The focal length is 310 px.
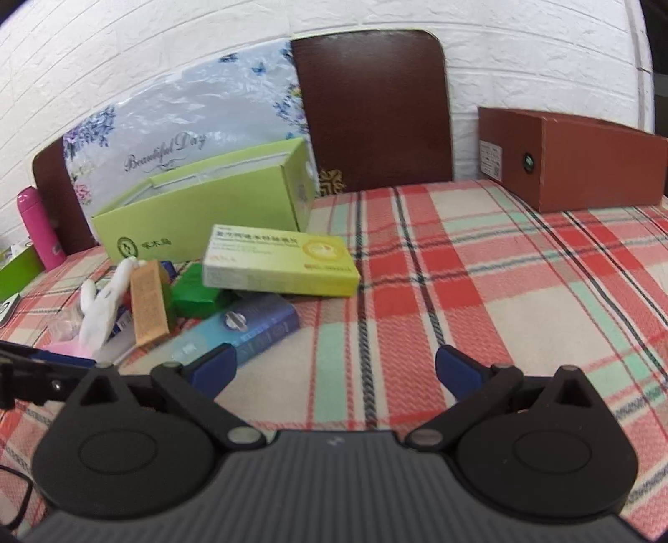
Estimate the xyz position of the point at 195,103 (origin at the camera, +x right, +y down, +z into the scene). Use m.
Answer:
(-0.211, -0.253, 0.389)

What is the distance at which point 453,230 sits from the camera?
0.991 feet

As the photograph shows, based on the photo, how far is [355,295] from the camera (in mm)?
247

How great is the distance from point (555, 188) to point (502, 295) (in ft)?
0.580

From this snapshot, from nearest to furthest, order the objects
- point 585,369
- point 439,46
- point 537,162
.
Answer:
1. point 585,369
2. point 537,162
3. point 439,46

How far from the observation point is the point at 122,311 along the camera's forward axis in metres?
0.237

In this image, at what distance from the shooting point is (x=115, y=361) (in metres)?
0.208

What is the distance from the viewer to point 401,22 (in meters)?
0.342

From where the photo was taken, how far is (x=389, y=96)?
0.385m

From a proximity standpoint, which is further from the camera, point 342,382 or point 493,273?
point 493,273

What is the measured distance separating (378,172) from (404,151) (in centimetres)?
5.1

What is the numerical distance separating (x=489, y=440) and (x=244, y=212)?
30.0cm

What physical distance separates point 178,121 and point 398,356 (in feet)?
1.499

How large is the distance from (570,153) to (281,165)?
0.315m

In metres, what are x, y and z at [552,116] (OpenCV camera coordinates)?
(0.371, -0.261, 0.383)

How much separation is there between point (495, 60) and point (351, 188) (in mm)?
326

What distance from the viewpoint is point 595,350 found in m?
0.148

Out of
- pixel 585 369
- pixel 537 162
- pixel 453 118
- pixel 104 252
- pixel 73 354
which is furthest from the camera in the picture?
pixel 104 252

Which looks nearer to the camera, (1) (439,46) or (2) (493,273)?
(2) (493,273)

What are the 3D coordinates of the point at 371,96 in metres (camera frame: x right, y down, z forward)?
(0.053, -0.244, 0.386)

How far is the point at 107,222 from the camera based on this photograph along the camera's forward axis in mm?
317

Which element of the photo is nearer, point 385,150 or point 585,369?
point 585,369

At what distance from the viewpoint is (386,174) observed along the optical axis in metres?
0.445
